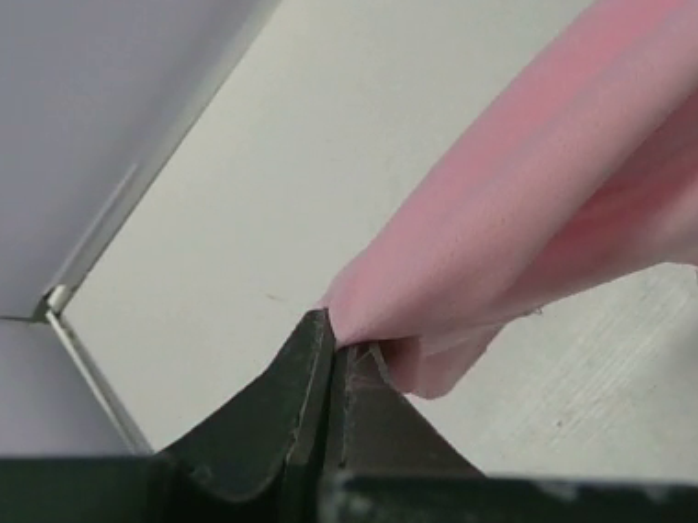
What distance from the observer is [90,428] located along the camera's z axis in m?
0.73

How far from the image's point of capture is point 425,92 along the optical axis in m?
0.57

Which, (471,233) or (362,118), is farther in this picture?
(362,118)

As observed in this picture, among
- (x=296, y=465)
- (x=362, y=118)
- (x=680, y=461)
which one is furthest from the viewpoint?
(x=362, y=118)

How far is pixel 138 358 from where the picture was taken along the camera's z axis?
697mm

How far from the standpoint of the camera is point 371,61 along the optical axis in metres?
0.60

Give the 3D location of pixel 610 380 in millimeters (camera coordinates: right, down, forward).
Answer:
(175, 79, 478)

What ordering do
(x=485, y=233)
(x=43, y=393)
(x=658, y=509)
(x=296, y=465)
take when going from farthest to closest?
(x=43, y=393) > (x=485, y=233) > (x=296, y=465) > (x=658, y=509)

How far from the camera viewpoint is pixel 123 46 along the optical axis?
0.63 metres

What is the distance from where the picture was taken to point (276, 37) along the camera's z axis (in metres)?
0.66

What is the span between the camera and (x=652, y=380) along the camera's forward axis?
0.46 m

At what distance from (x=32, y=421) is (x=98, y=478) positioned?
0.73 metres

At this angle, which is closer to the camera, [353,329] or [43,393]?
[353,329]

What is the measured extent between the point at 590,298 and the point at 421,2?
0.28 m

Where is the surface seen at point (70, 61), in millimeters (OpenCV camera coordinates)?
(-233, -168, 606)

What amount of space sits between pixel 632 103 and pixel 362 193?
463 millimetres

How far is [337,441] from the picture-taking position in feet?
0.28

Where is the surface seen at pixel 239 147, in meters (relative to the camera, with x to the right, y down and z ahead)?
(-0.100, -0.104, 0.663)

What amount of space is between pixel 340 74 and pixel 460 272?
51.4cm

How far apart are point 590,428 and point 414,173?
23.0 centimetres

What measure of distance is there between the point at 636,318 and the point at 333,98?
1.004ft

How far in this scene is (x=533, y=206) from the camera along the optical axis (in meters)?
0.13
